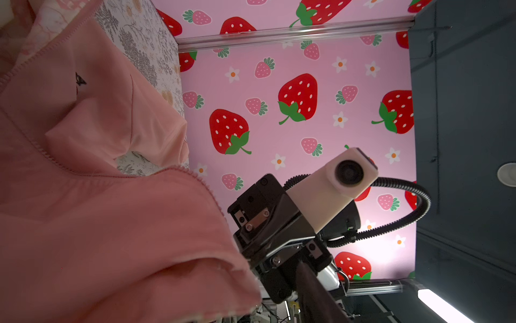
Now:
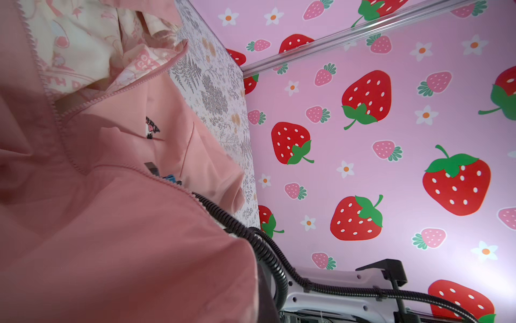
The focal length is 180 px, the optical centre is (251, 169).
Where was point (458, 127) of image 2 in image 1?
[359, 132]
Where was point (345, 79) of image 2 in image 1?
[282, 76]
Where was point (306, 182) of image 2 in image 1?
[243, 173]
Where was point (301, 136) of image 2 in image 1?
[240, 127]
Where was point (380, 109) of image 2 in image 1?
[308, 109]
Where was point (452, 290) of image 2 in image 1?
[348, 258]
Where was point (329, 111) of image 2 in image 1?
[266, 104]
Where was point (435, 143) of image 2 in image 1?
[344, 143]
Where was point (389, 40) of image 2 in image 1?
[318, 48]
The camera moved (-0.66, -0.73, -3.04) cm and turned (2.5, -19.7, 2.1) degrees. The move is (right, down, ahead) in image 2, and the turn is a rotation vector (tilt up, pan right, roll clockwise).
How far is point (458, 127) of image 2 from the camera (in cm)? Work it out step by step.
In image 1: (359, 132)
Lens distortion: small
With the camera's turn undone = (359, 132) rotated by (-2.5, 19.7, -2.1) degrees = (466, 122)
Disparity in x = 466 - 458 = 8 px, too small to triangulate
Depth by eye ≈ 58.4 cm
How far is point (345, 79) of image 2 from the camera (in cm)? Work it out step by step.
In image 1: (282, 76)
Lens distortion: small, but non-square pixels can throw off triangulation
Depth by eye ≈ 70.5 cm
